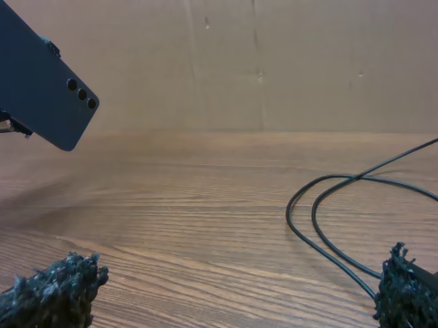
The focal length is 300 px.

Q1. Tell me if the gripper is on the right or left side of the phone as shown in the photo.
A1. right

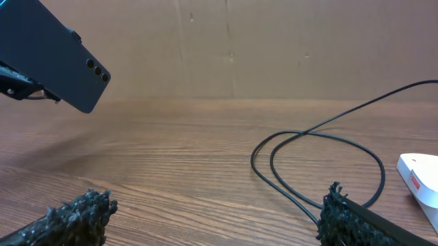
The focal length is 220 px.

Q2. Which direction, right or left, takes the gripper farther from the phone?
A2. right

